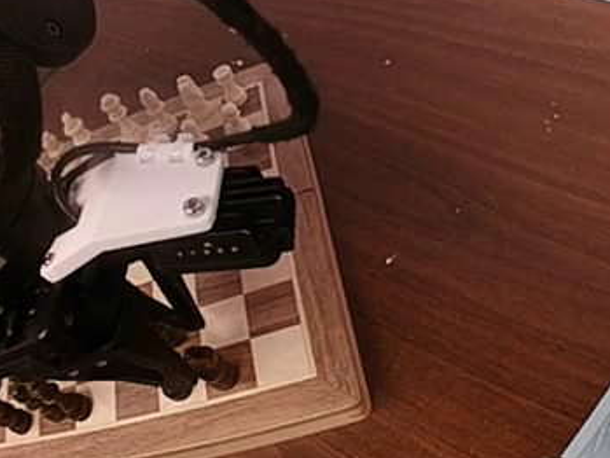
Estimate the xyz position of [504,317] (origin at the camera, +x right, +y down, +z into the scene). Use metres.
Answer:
(0.110, 0.050, 0.316)

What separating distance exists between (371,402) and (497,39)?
294 millimetres

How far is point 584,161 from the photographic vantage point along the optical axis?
350 millimetres

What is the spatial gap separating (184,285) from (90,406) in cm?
12.1

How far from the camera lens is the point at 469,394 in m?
0.301

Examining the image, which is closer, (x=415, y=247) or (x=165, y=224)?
(x=165, y=224)

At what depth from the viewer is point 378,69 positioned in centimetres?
45.4

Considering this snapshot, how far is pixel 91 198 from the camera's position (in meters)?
0.216

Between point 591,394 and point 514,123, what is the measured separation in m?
0.193

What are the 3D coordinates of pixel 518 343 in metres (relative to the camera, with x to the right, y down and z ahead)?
(0.115, 0.064, 0.305)

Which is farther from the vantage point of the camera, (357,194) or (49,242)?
(357,194)

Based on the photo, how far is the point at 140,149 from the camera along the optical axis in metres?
0.223

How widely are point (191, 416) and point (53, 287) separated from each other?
0.135 meters

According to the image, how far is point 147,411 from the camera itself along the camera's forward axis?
326 millimetres

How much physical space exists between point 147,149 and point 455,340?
19.6 cm

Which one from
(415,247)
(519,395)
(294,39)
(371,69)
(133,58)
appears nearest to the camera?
(519,395)

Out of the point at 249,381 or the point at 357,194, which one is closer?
the point at 249,381

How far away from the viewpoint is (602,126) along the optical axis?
36.0 cm

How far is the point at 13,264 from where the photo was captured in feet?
0.694

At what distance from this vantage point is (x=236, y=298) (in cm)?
35.0

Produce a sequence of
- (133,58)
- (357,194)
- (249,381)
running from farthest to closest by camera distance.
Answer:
(133,58) > (357,194) > (249,381)

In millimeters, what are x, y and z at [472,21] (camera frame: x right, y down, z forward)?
(137, -169, 452)

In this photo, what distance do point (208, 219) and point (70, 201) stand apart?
6.4cm
